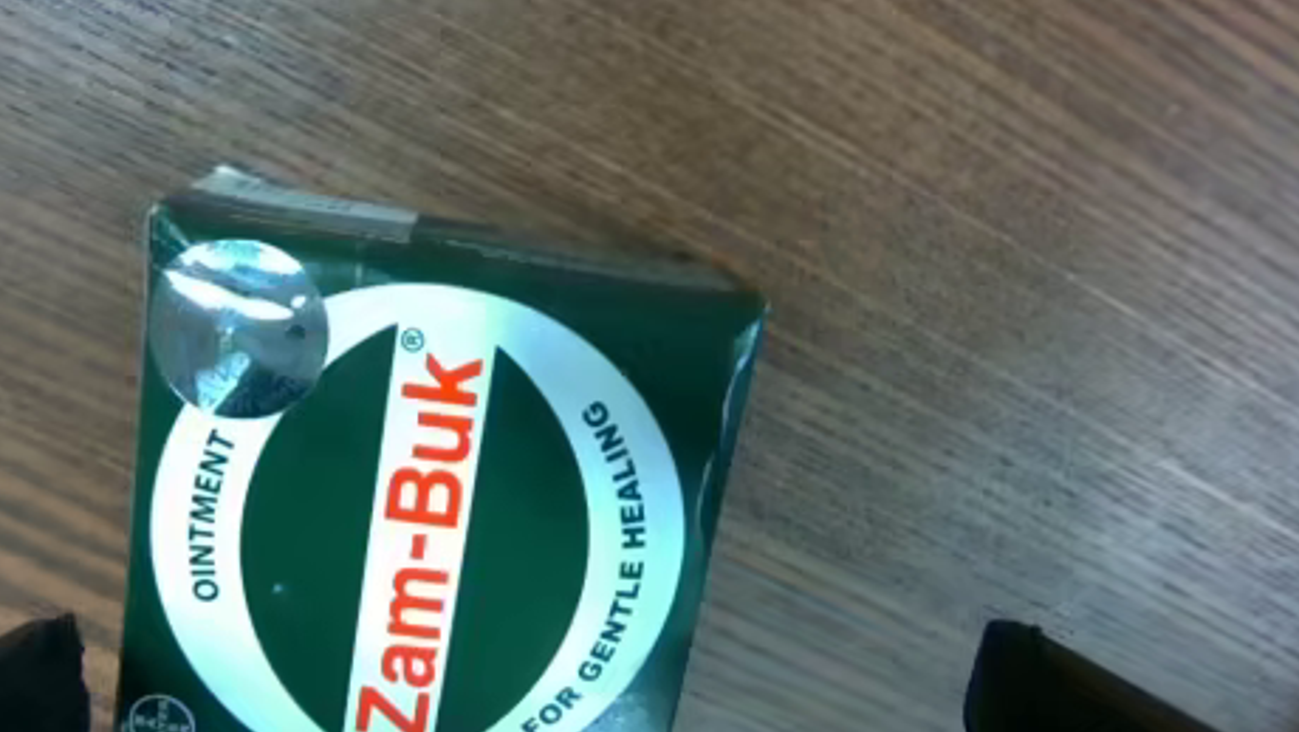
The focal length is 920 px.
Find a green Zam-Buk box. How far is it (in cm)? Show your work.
Position in the image: (447, 397)
Edges: (138, 457), (705, 574)
Size in pixels = sqrt((705 - 138)^2 + (574 - 457)^2) = 579 px
Actual size: about 6.0 cm
Depth = focal length * actual size / size in pixels = 920 * 6.0 / 579 = 9.5 cm
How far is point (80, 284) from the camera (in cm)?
11.3
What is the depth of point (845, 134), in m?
0.11
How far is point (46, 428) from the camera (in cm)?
11.7
